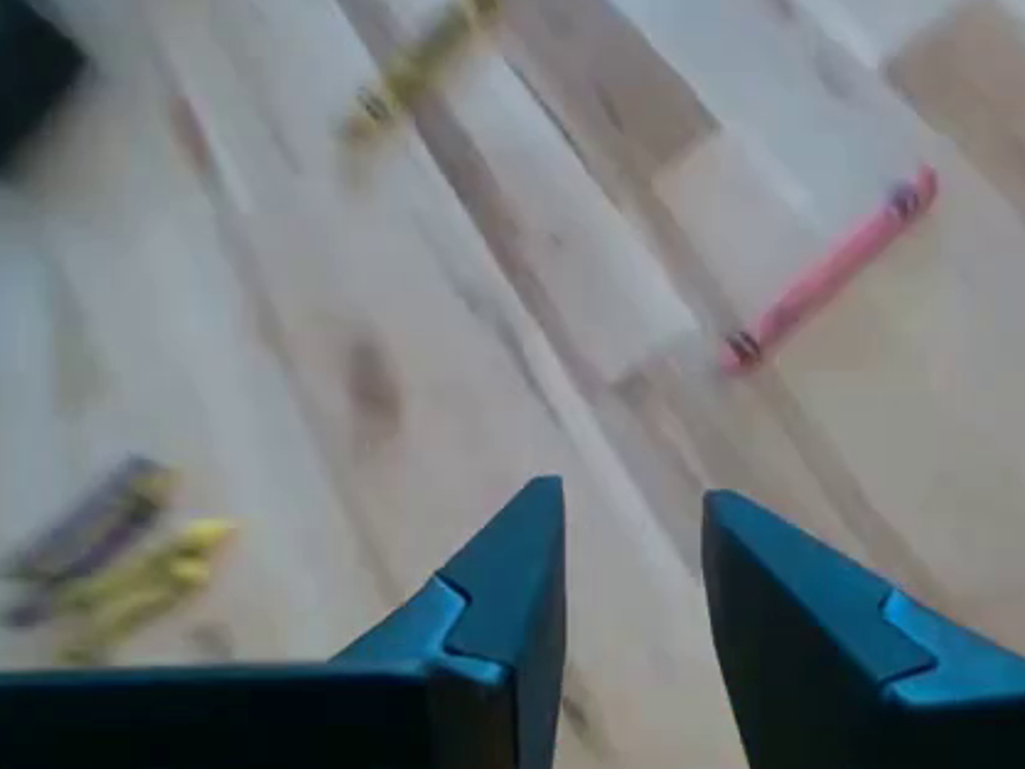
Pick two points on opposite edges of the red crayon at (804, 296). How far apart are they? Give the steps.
Physical size ~ 8.2 cm
Opposite edges: (725, 371), (935, 175)
Size in pixels = sqrt((935 - 725)**2 + (371 - 175)**2) = 287 px
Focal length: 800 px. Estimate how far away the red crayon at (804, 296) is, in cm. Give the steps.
Distance from the camera = focal length * physical size / size in pixels = 800 * 8.2 / 287 = 22.9 cm
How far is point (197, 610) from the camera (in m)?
0.30
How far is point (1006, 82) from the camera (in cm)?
22.6
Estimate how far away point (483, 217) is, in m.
0.29
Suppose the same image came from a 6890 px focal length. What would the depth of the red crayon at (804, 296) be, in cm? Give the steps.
Distance from the camera = focal length * physical size / size in pixels = 6890 * 8.2 / 287 = 196.9 cm
